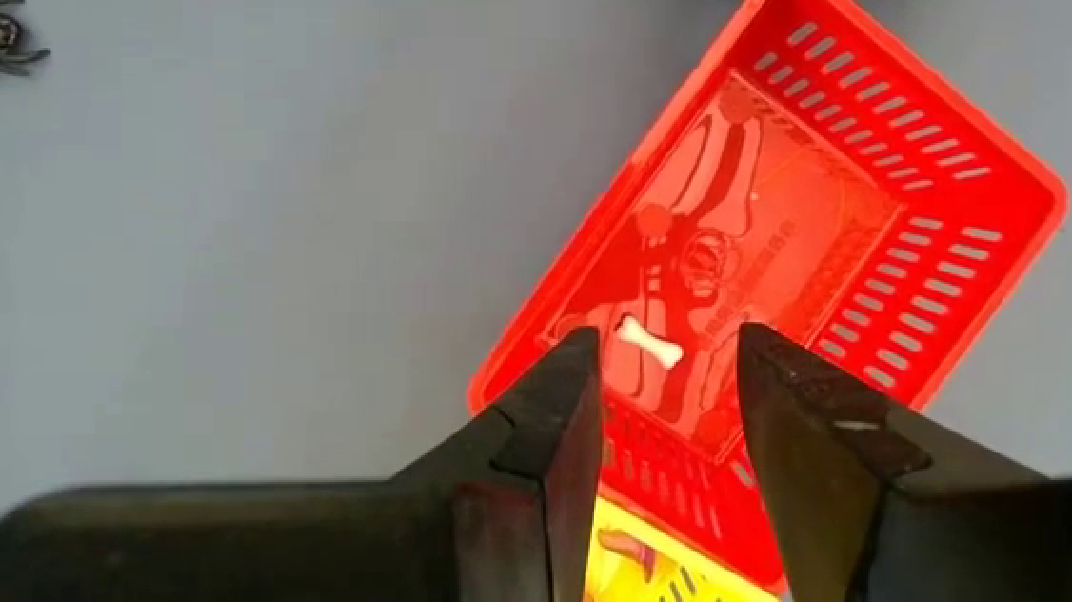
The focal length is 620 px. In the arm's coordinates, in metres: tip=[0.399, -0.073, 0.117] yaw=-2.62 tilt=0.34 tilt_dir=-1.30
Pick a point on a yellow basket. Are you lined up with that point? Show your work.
Yellow basket: at (619, 564)
Where the gripper would land: (608, 299)
Offset right in the picture ≈ 0.005 m
Offset up in the picture ≈ -0.101 m
Picture right, in the arm's axes = (cos(yaw), sin(yaw)) = (cos(-2.62), sin(-2.62)) = (-0.867, -0.498)
Picture up, in the arm's axes = (-sin(yaw), cos(yaw)) = (0.498, -0.867)
Move = offset right × picture right + offset up × picture up = 0.005 × (-0.867, -0.498) + (-0.101) × (0.498, -0.867) = (-0.055, 0.085) m
Target = tip + move = (0.399, -0.073) + (-0.055, 0.085) = (0.344, 0.012) m
Distance to move = √((-0.055)² + 0.085²) = 0.101 m
Lined up (within 0.02 m)? 0.101 ≥ 0.02, so no
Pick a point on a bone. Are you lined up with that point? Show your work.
Bone: at (667, 351)
Where the gripper would land: (608, 299)
Offset right in the picture ≈ 0.021 m
Offset up in the picture ≈ -0.019 m
Picture right, in the arm's axes = (cos(yaw), sin(yaw)) = (cos(-2.62), sin(-2.62)) = (-0.867, -0.498)
Picture up, in the arm's axes = (-sin(yaw), cos(yaw)) = (0.498, -0.867)
Move = offset right × picture right + offset up × picture up = 0.021 × (-0.867, -0.498) + (-0.019) × (0.498, -0.867) = (-0.028, 0.006) m
Target = tip + move = (0.399, -0.073) + (-0.028, 0.006) = (0.371, -0.067) m
Distance to move = √((-0.028)² + 0.006²) = 0.029 m
Lined up (within 0.02 m)? 0.029 ≥ 0.02, so no
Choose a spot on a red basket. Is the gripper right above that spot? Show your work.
Red basket: at (827, 208)
Where the gripper would land: (608, 299)
Offset right in the picture ≈ 0.082 m
Offset up in the picture ≈ 0.034 m
Picture right, in the arm's axes = (cos(yaw), sin(yaw)) = (cos(-2.62), sin(-2.62)) = (-0.867, -0.498)
Picture up, in the arm's axes = (-sin(yaw), cos(yaw)) = (0.498, -0.867)
Move = offset right × picture right + offset up × picture up = 0.082 × (-0.867, -0.498) + 0.034 × (0.498, -0.867) = (-0.054, -0.070) m
Target = tip + move = (0.399, -0.073) + (-0.054, -0.070) = (0.345, -0.143) m
Distance to move = √((-0.054)² + (-0.070)²) = 0.088 m
Lined up (within 0.02 m)? 0.088 ≥ 0.02, so no
